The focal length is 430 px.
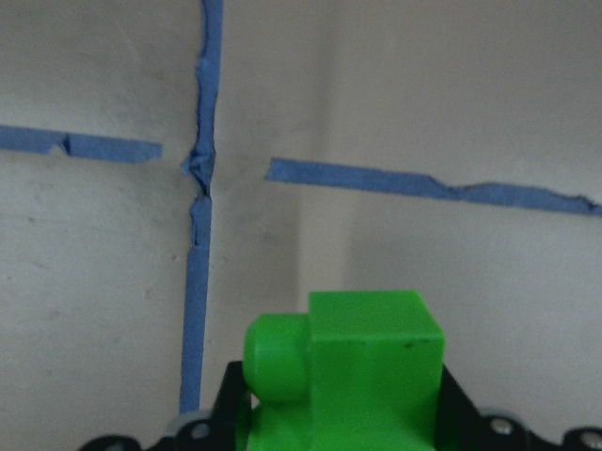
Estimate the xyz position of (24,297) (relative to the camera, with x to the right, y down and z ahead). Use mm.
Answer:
(-133, 35, 204)

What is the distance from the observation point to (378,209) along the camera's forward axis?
0.645ft

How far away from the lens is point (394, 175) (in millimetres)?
192

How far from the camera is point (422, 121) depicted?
18.6 cm

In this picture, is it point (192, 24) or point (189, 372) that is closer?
point (192, 24)

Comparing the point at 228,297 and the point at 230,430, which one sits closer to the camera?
the point at 230,430

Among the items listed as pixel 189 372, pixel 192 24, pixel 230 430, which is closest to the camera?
pixel 230 430

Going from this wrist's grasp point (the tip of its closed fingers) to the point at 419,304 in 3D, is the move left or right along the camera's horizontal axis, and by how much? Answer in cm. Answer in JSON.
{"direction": "right", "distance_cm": 2.5}

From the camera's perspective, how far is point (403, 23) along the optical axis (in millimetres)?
174

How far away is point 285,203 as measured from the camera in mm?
195

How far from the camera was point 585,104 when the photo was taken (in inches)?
7.34

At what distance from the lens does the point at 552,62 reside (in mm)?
181

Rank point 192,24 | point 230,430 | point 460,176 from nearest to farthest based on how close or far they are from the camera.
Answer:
point 230,430, point 192,24, point 460,176

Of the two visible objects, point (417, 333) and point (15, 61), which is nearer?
point (417, 333)

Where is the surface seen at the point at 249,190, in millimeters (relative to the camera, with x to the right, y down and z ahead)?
(-25, -14, 192)

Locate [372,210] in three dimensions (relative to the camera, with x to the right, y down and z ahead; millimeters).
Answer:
(30, -5, 197)

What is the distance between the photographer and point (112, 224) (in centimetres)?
19.5

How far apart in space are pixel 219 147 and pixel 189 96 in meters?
0.024

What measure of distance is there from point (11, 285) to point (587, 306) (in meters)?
0.278

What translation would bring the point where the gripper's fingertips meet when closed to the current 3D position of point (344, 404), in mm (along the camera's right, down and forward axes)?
(0, -7, -32)

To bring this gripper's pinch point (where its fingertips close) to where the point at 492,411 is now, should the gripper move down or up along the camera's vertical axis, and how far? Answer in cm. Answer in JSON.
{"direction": "down", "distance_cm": 4.0}

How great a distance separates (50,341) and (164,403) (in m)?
0.064

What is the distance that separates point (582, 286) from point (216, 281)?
17.8cm

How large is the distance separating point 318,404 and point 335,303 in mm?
31

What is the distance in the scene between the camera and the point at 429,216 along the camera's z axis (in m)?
0.199

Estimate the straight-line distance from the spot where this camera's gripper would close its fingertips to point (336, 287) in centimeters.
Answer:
5.6

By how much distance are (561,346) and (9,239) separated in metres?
0.271
